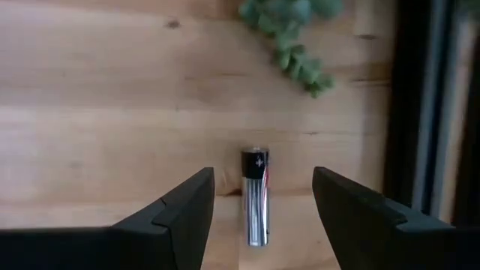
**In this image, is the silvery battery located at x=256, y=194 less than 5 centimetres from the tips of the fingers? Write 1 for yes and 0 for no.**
1

